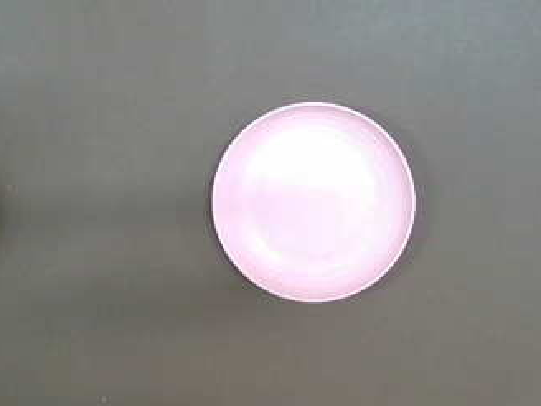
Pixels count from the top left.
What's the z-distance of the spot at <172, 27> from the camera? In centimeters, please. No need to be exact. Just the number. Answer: 62
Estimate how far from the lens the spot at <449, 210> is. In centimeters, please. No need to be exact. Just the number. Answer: 63
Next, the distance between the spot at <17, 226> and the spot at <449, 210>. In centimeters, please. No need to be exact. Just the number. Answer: 44
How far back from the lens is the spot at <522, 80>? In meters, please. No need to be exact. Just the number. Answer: 0.60
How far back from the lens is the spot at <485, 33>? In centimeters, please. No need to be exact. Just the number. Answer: 60
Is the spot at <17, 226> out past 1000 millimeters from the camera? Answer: nope
